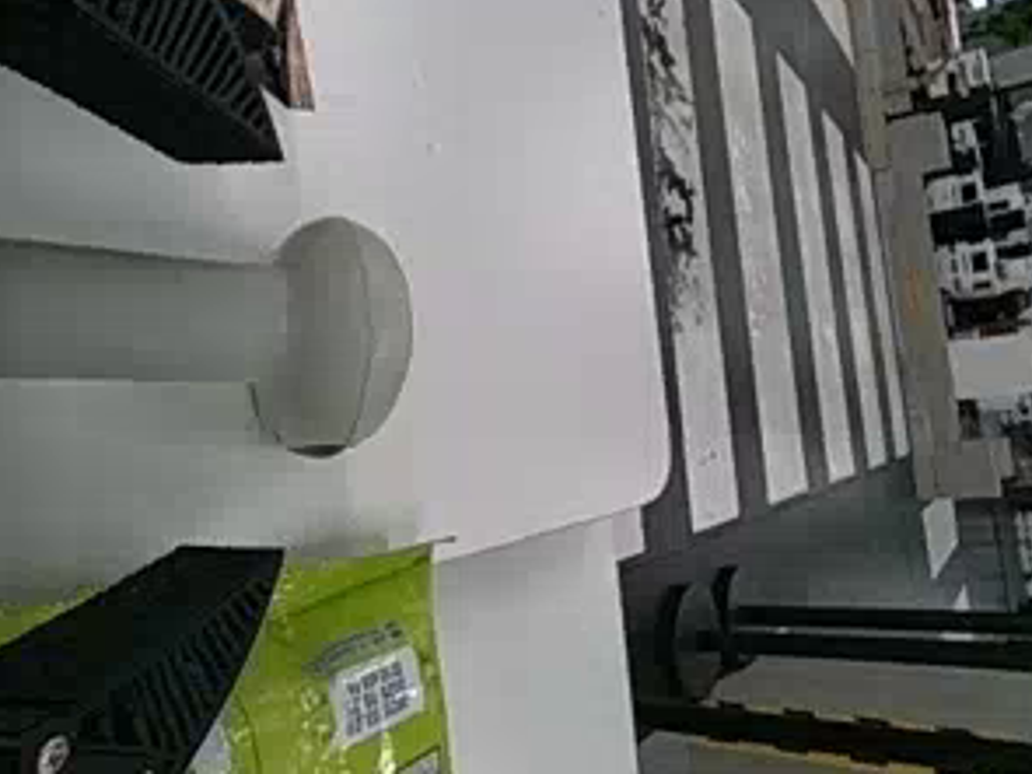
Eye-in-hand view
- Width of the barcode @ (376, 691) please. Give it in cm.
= 1.9
